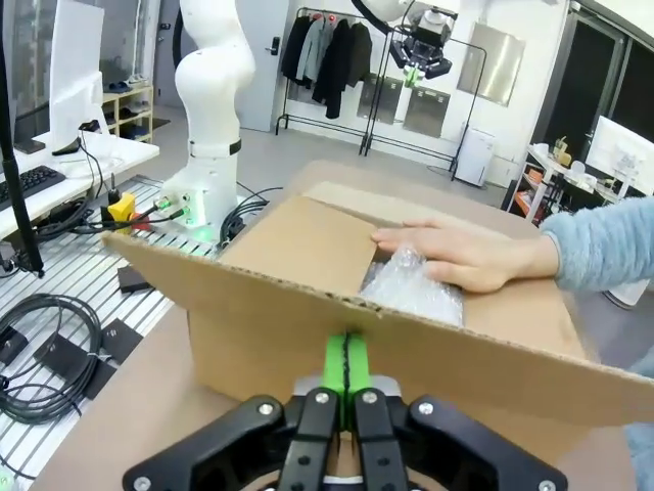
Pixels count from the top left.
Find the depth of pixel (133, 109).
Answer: 284.6 cm
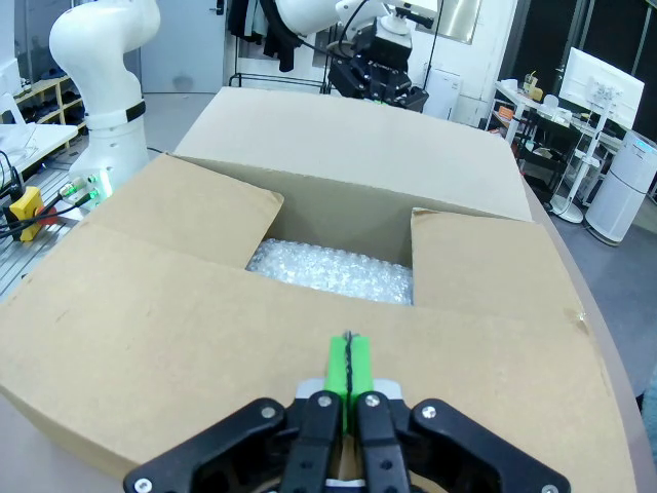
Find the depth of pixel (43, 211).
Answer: 52.2 cm
